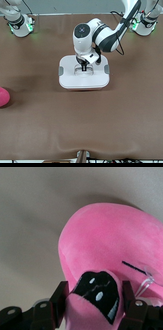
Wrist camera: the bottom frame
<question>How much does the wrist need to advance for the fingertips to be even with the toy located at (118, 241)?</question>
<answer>0.026 m</answer>
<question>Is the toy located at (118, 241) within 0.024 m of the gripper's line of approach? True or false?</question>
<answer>False</answer>
